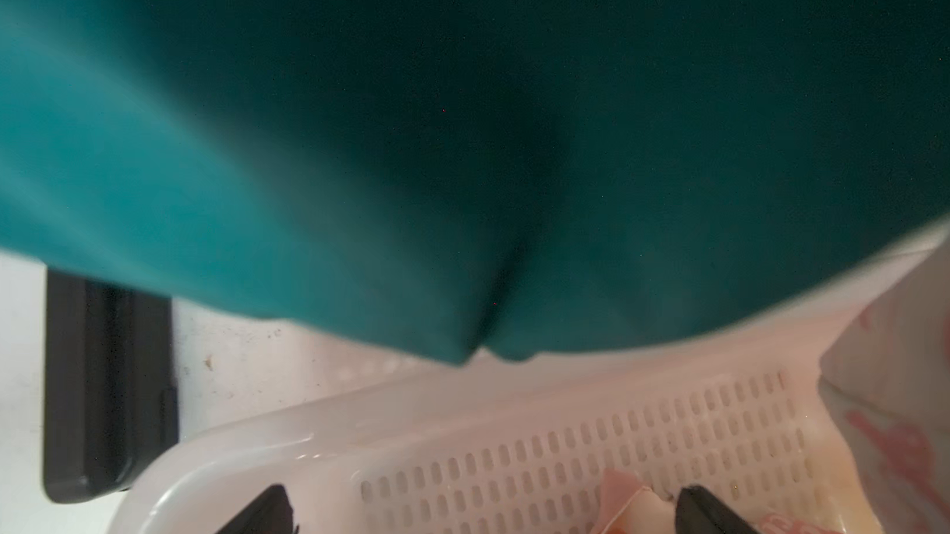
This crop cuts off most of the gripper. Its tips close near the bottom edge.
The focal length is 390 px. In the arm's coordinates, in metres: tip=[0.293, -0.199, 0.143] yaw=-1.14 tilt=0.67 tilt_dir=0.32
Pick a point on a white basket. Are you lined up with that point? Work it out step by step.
White basket: at (440, 474)
Going straight down, the gripper lands at: (459, 432)
Offset right in the image: about -0.010 m
Offset up in the image: about -0.020 m
Image right, in the arm's axes = (cos(yaw), sin(yaw)) = (cos(-1.14), sin(-1.14)) = (0.418, -0.909)
Image up, in the arm's axes = (-sin(yaw), cos(yaw)) = (0.909, 0.418)
Move = offset right * image right + offset up * image up = -0.010 * (0.418, -0.909) + (-0.020) * (0.909, 0.418) = (-0.022, 0.001) m
New position = tip + move = (0.293, -0.199) + (-0.022, 0.001) = (0.271, -0.198) m
Length of the move = sqrt((-0.022)^2 + 0.001^2) = 0.022 m
Lined up (within 0.02 m)? 0.022 >= 0.02, so no
